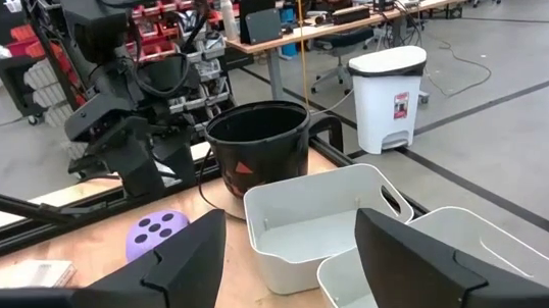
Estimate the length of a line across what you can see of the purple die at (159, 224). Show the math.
Real size ≈ 8.2 cm
Edges: (125, 247), (179, 212)
Apparent size = sqrt((179 - 125)^2 + (247 - 212)^2) = 64 px
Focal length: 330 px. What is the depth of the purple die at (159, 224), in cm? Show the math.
Distance from the camera = focal length * real size / apparent size = 330 * 8.2 / 64 = 42.3 cm
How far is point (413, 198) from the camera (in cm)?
178.0
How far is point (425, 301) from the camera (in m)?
0.068
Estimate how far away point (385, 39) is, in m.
2.844
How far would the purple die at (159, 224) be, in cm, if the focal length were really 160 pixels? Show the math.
Distance from the camera = focal length * real size / apparent size = 160 * 8.2 / 64 = 20.5 cm
